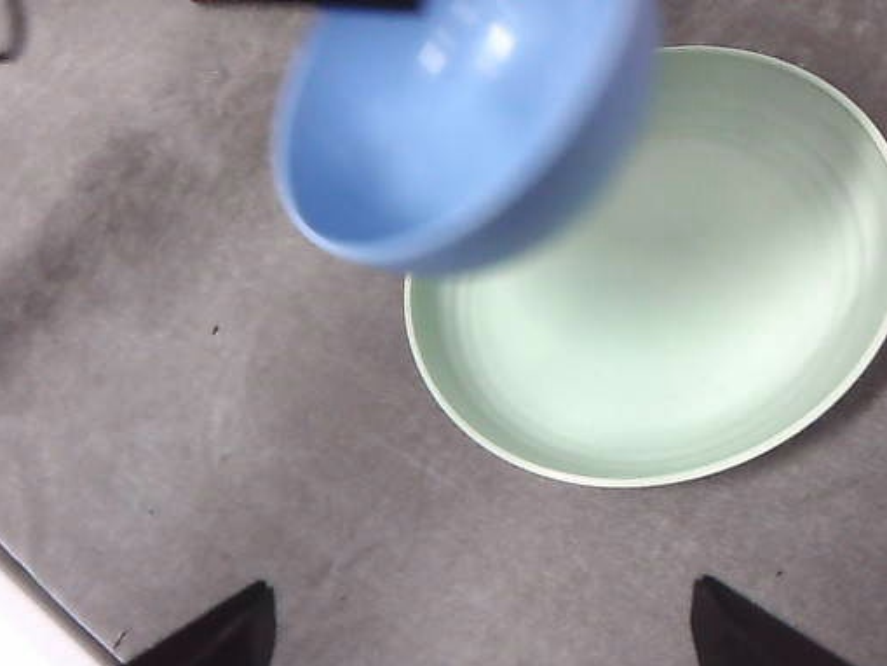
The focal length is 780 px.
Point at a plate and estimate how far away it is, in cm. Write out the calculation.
Pixel: (678, 297)
Edge pixels: (495, 454), (868, 121)
Apparent size = sqrt((868 - 495)**2 + (454 - 121)**2) = 500 px
True size ~ 19.1 cm
Distance from the camera = focal length * true size / apparent size = 780 * 19.1 / 500 = 29.8 cm
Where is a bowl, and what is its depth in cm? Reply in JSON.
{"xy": [460, 131], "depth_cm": 30.9}
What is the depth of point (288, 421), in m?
0.373
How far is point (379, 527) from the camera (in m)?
0.338
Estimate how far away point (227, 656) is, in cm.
10.2
